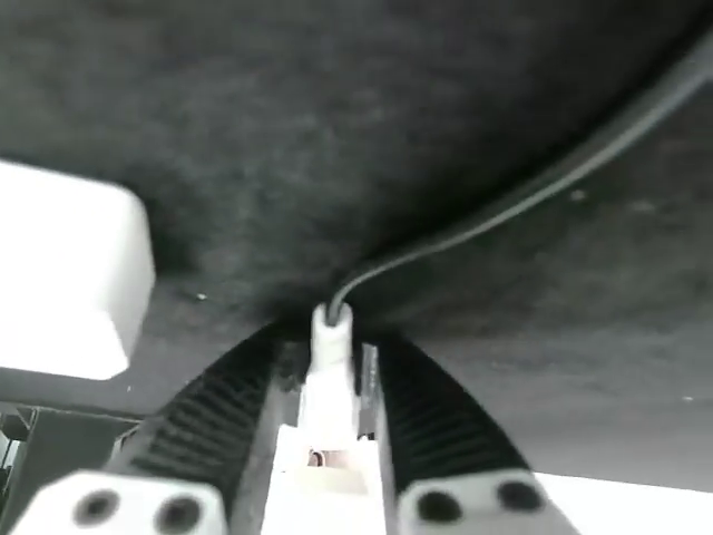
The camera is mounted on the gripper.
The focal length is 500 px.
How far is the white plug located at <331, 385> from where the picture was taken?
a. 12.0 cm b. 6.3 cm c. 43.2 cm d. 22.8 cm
a. 12.0 cm

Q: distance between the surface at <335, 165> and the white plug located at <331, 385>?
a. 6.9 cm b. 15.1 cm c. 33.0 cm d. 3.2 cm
a. 6.9 cm

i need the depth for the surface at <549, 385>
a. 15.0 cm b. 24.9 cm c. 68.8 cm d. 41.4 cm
a. 15.0 cm

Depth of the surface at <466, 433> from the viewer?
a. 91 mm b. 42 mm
a. 91 mm

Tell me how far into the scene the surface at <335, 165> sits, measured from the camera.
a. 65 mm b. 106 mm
a. 65 mm

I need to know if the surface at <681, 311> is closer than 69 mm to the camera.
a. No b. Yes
a. No

